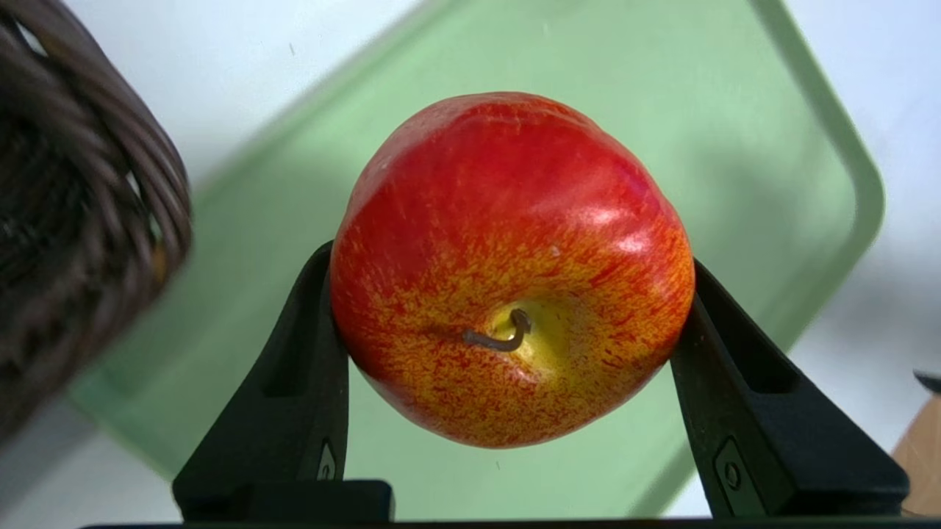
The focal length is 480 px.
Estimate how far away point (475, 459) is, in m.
0.228
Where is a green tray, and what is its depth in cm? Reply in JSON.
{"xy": [691, 74], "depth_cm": 26.1}
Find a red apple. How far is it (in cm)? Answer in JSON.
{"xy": [511, 261], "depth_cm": 7.8}
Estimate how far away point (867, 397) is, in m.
0.316
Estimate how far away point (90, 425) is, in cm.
18.3
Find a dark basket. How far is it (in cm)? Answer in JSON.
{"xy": [92, 173], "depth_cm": 9.9}
